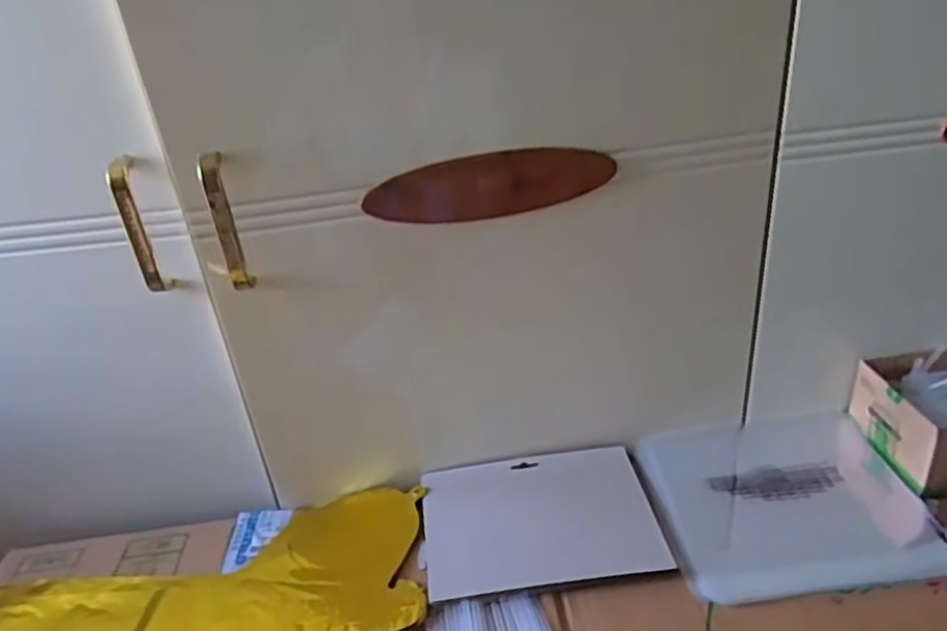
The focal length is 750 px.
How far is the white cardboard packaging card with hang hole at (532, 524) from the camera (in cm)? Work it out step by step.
Endpoints: (423, 540), (653, 510)
True size ~ 19.9 cm
Size in pixels = sqrt((653 - 423)**2 + (540 - 510)**2) = 232 px
Depth = focal length * true size / size in pixels = 750 * 19.9 / 232 = 64.3 cm
